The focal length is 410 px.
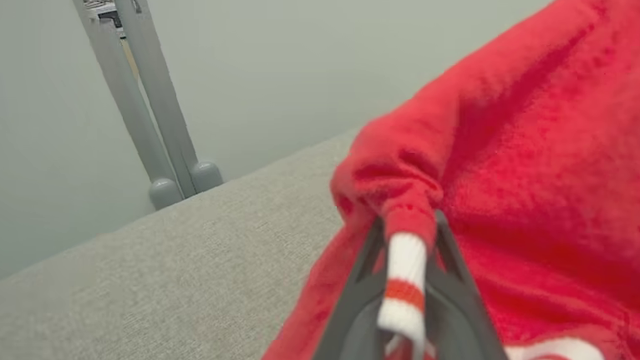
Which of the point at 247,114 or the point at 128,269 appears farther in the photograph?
the point at 247,114

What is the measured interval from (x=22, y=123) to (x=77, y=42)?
0.12 m

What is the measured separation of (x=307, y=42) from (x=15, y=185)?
1.469 ft

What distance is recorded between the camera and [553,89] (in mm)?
104

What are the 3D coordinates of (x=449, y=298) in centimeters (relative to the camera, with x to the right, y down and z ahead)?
(2.4, 2.2, 7.1)

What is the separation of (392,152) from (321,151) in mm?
335

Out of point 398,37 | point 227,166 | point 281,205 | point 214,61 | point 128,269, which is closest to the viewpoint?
point 128,269

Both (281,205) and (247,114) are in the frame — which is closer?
(281,205)

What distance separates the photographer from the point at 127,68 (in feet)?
1.89

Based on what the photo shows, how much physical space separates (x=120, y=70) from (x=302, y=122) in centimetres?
29.0

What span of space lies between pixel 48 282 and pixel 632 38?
1.209 ft

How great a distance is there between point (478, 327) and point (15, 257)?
26.33 inches

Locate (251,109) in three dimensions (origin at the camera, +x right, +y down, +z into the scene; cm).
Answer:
(-10.7, -11.4, 69.5)

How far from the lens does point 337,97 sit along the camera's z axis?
77.6 cm

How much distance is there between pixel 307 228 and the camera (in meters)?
0.32

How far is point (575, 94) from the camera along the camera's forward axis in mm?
103

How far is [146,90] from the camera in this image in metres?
0.60

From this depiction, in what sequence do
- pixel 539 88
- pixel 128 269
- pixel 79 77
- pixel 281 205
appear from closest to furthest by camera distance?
pixel 539 88 < pixel 128 269 < pixel 281 205 < pixel 79 77

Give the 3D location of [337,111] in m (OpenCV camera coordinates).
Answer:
(0.035, -0.130, 0.788)

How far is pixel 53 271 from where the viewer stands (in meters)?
0.33

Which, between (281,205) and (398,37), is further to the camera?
(398,37)

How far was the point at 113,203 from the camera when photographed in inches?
24.75

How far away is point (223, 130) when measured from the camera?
0.68 meters
